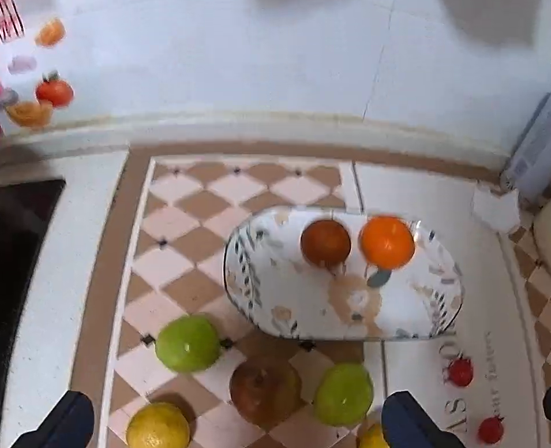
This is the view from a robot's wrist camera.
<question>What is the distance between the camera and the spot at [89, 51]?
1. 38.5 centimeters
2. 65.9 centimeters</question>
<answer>1</answer>
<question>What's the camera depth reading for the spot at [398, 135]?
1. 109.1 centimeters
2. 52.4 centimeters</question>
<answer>2</answer>
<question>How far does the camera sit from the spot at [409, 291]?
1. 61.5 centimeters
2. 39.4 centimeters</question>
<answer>2</answer>
